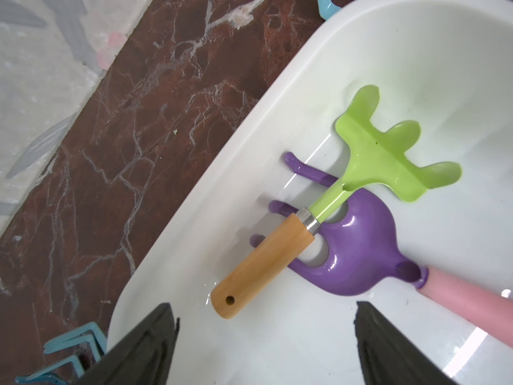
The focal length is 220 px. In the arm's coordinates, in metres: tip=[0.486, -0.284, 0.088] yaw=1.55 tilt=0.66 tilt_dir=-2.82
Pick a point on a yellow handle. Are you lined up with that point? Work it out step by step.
Yellow handle: at (280, 247)
Going straight down, the gripper lands at: (287, 277)
Gap right in the picture ≈ 0.000 m
Gap up in the picture ≈ 0.022 m
Picture right, in the arm's axes = (cos(yaw), sin(yaw)) = (cos(1.55), sin(1.55)) = (0.021, 1.000)
Picture up, in the arm's axes = (-sin(yaw), cos(yaw)) = (-1.000, 0.021)
Move = gap right × picture right + gap up × picture up = 0.000 × (0.021, 1.000) + 0.022 × (-1.000, 0.021) = (-0.022, 0.000) m
Goal = tip + move = (0.486, -0.284) + (-0.022, 0.000) = (0.464, -0.284) m
Length of the move = √((-0.022)² + 0.000²) = 0.022 m
Lined up (within 0.02 m)? 0.022 ≥ 0.02, so no
